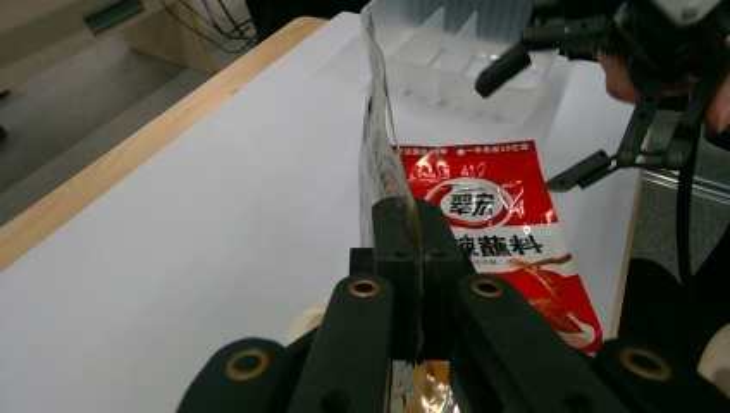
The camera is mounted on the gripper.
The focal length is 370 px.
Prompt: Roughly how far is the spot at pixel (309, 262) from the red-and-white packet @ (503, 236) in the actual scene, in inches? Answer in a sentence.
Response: The vector from the spot at pixel (309, 262) to the red-and-white packet @ (503, 236) has a length of 7.1 in.

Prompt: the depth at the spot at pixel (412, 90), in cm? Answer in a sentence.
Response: The camera is separated from the spot at pixel (412, 90) by 48.7 cm.

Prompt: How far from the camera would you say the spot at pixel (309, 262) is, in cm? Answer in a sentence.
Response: The spot at pixel (309, 262) appears at a camera distance of 34.0 cm.

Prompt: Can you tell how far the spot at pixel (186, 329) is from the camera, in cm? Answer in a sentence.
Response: The spot at pixel (186, 329) appears at a camera distance of 30.7 cm.

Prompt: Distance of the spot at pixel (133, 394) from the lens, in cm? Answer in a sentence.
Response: Looking through the camera, the spot at pixel (133, 394) is about 27.7 cm away.

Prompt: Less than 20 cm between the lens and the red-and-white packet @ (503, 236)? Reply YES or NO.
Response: NO.

